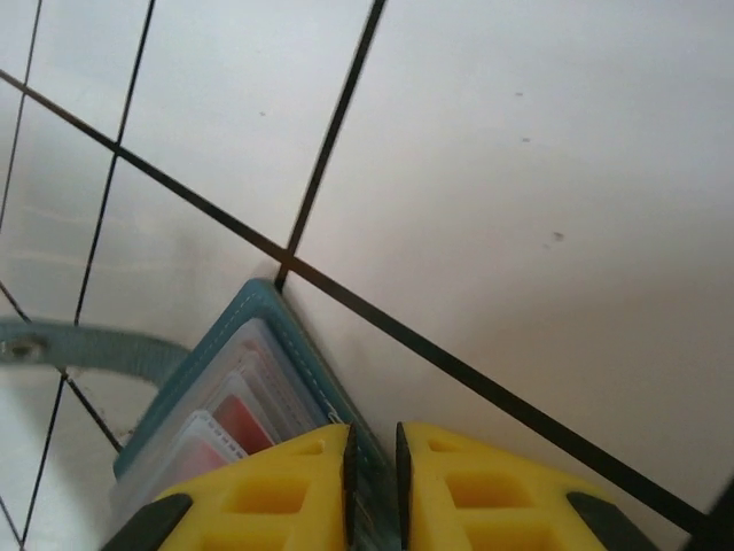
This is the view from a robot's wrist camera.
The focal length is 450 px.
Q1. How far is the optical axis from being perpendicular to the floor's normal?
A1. 56°

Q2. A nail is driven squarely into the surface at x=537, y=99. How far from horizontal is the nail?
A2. 90°

